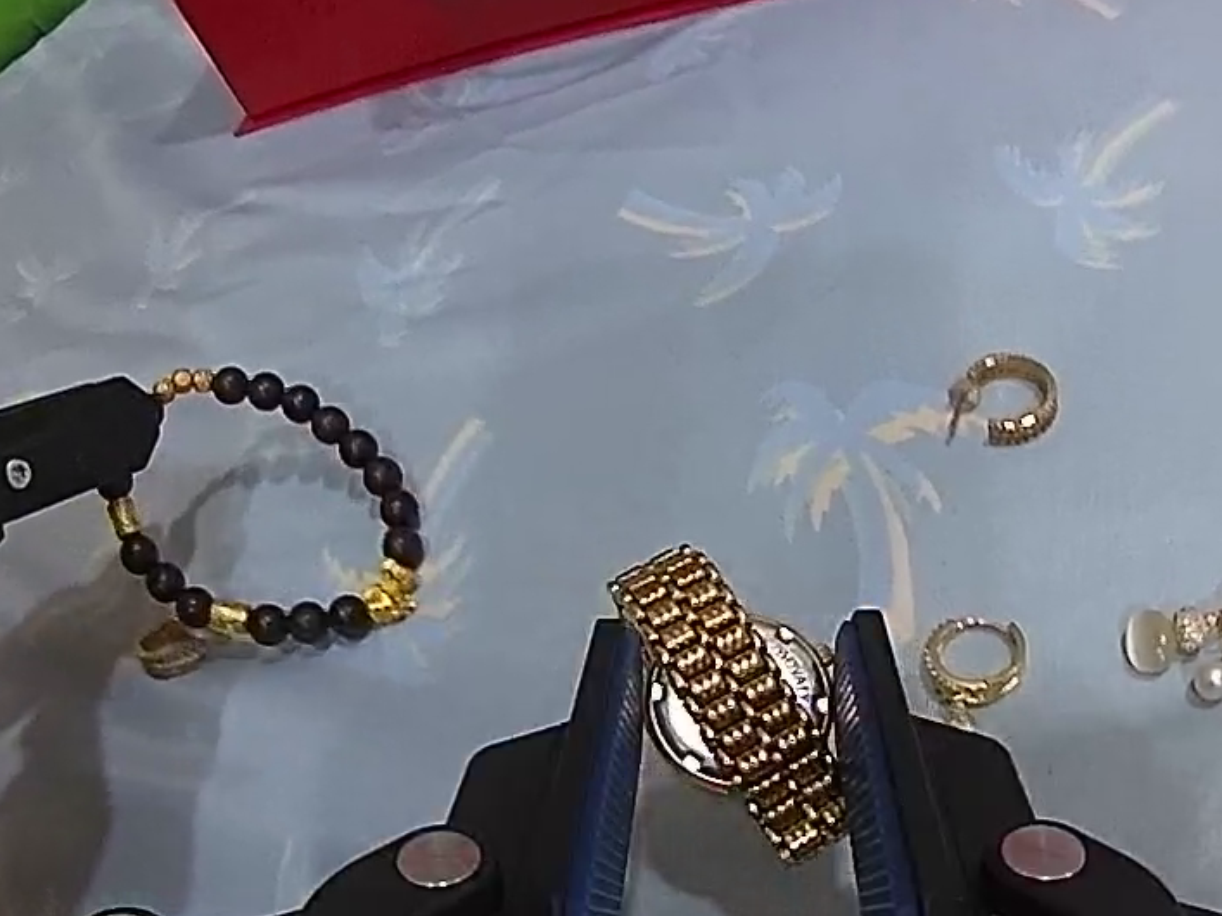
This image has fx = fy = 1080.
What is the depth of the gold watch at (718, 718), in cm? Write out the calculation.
Real span ~ 2.2 cm
Edge pixels: (677, 766), (795, 633)
Span in pixels = sqrt((795 - 677)**2 + (766 - 633)**2) = 178 px
Depth = focal length * real span / span in pixels = 1080 * 2.2 / 178 = 13.3 cm
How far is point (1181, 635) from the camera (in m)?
0.15
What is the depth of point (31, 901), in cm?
16.5
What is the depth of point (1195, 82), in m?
0.23
